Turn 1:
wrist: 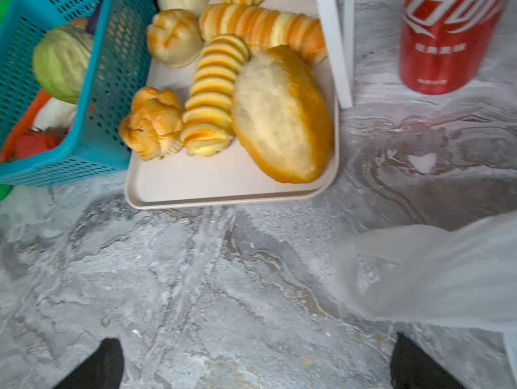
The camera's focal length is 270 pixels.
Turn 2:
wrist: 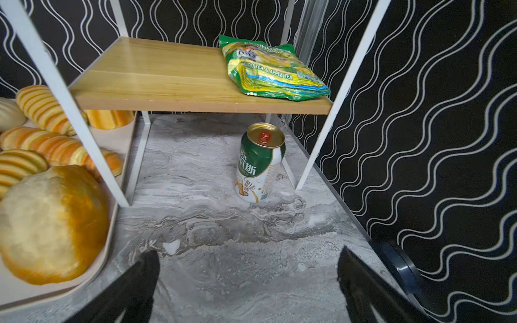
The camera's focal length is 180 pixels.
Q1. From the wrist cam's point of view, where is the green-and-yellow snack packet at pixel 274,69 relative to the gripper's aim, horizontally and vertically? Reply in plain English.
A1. The sideways and vertical offset from the gripper's axis to the green-and-yellow snack packet at pixel 274,69 is 3.3 centimeters right and 7.7 centimeters up.

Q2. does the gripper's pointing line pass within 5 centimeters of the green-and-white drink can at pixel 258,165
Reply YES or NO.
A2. YES

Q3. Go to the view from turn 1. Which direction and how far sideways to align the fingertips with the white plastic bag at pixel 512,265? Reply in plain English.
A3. The lateral offset of the white plastic bag at pixel 512,265 from the gripper fingertips is 14.6 centimeters right.

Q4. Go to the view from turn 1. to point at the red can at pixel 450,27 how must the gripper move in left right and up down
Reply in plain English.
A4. To face the red can at pixel 450,27 head-on, the hand should translate 13.3 centimeters right and 10.2 centimeters up.

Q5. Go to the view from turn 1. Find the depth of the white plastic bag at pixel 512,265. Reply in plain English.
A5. The range from the camera to the white plastic bag at pixel 512,265 is 15.2 centimeters.

